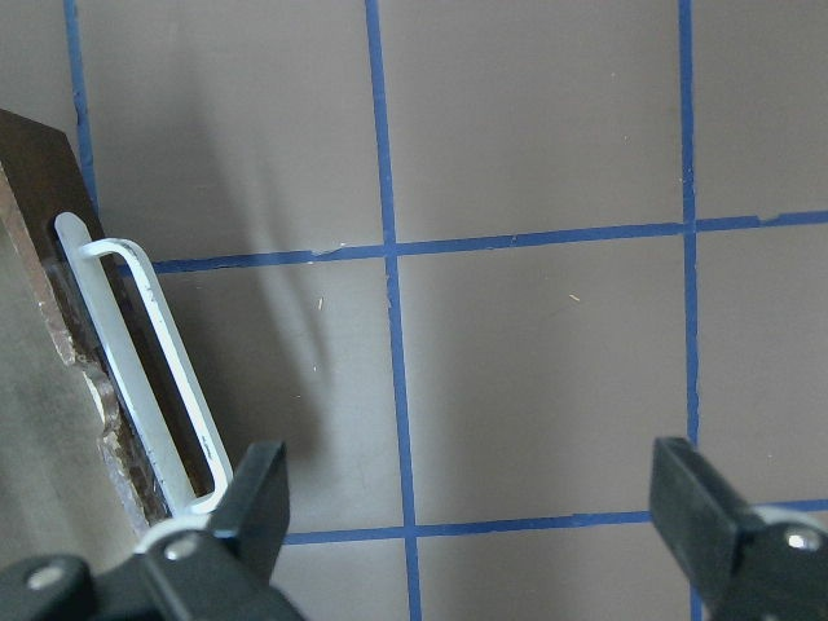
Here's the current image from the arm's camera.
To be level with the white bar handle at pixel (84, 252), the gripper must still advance 7.0 inches.
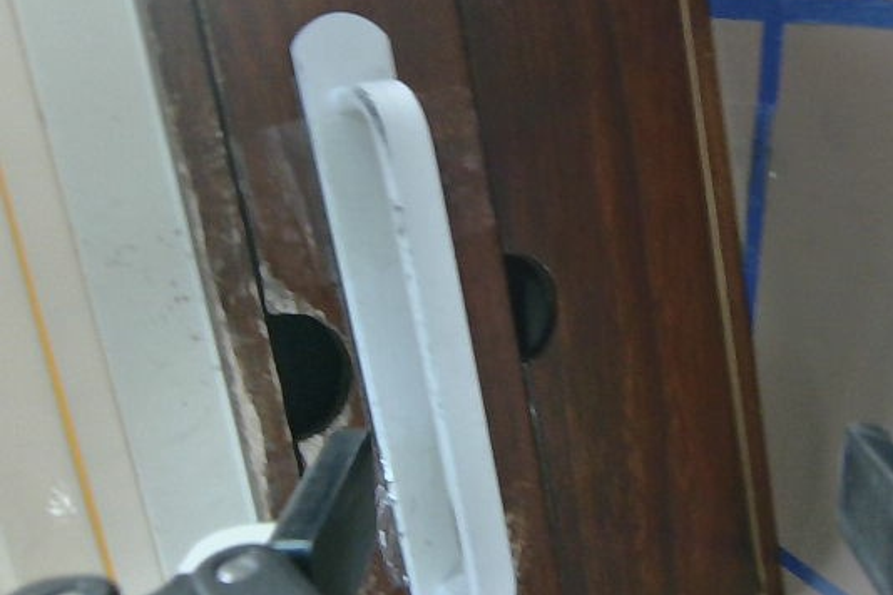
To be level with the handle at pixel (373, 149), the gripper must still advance 2.8 inches.
